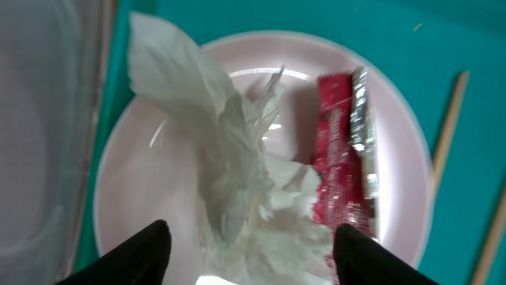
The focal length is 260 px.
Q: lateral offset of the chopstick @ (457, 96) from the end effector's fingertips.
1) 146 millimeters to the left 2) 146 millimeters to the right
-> 2
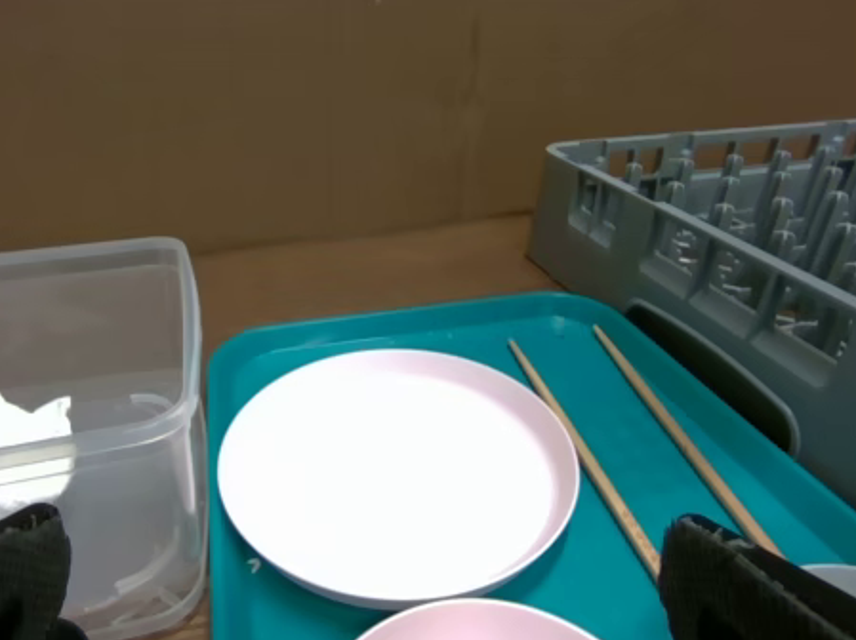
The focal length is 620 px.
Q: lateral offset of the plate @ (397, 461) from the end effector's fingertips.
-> 17 millimeters to the right
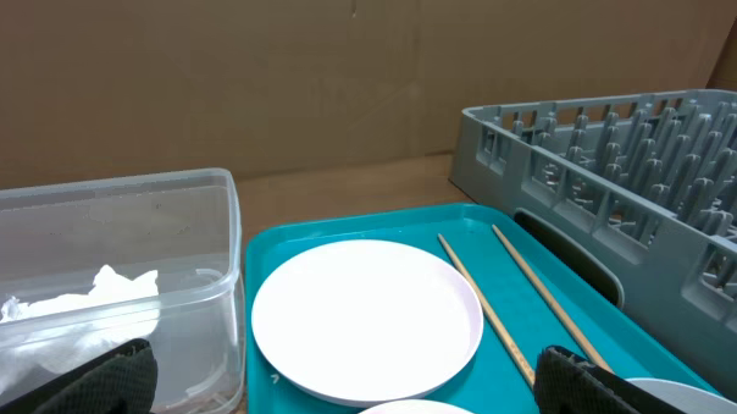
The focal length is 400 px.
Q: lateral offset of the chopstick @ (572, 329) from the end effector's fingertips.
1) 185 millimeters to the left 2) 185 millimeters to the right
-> 2
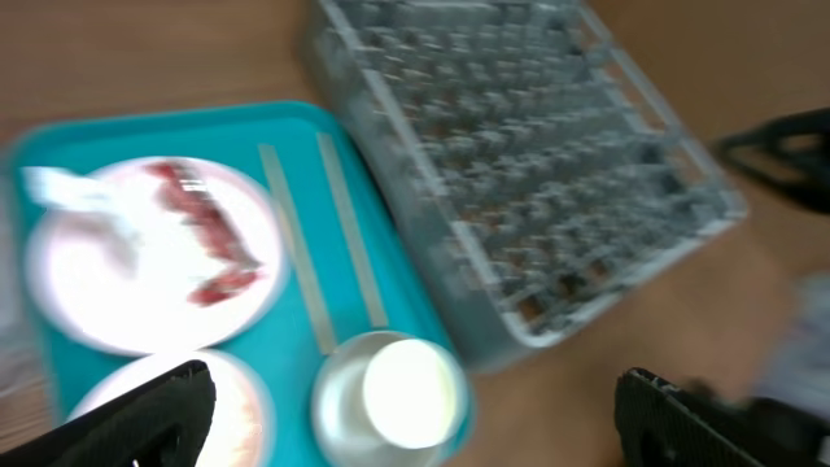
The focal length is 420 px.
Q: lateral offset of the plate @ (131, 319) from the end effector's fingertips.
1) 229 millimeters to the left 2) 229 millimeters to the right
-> 1
